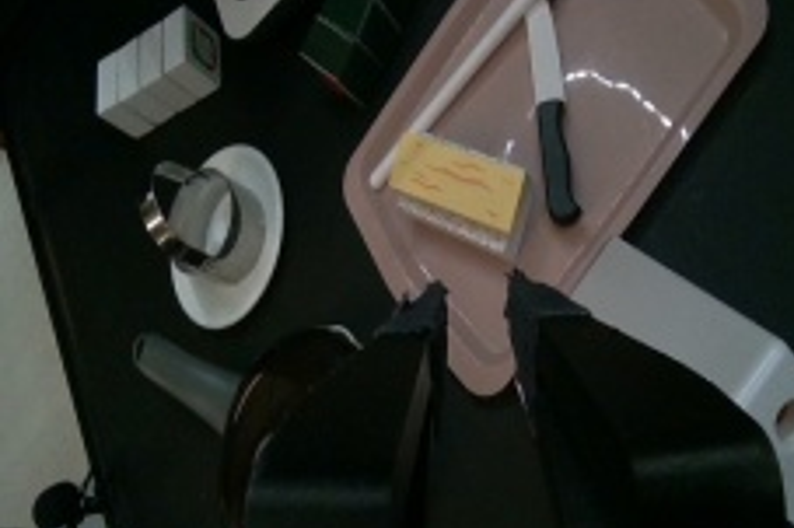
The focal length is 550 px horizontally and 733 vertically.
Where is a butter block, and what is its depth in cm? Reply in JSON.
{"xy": [480, 201], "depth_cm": 29.6}
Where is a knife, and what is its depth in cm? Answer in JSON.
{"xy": [547, 82], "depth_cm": 31.8}
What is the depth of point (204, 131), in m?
0.440
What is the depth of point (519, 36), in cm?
34.0
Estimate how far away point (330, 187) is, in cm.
38.0
